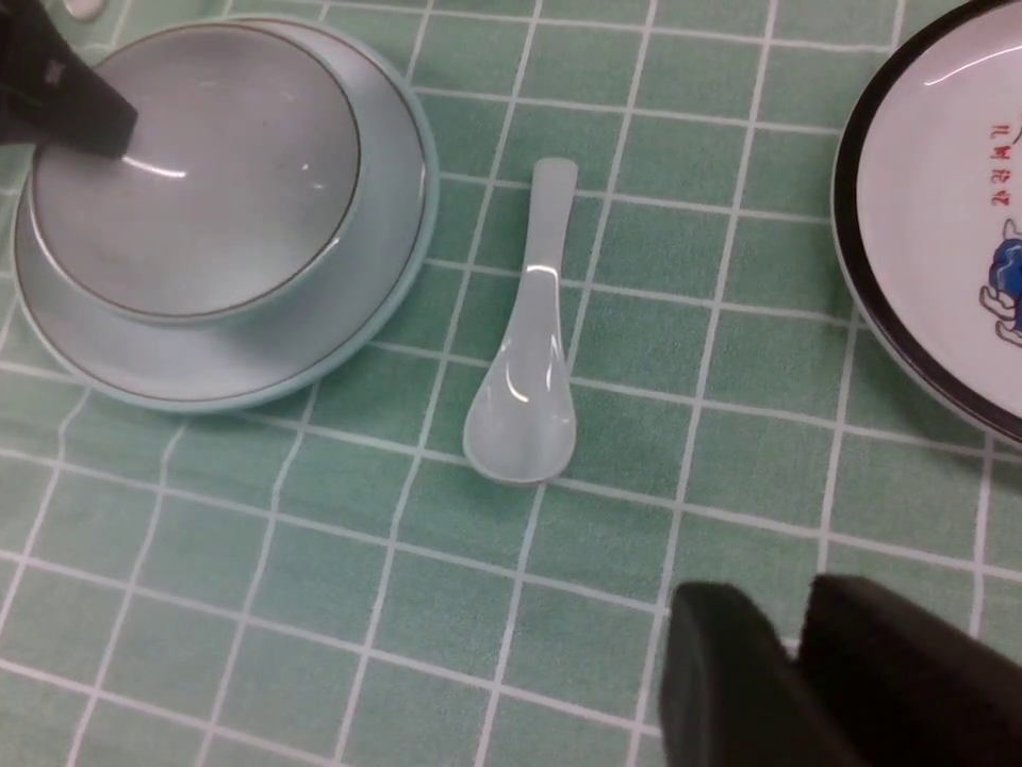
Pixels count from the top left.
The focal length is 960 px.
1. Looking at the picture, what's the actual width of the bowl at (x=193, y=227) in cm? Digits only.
12.6
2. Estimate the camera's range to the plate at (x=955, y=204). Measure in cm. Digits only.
35.1
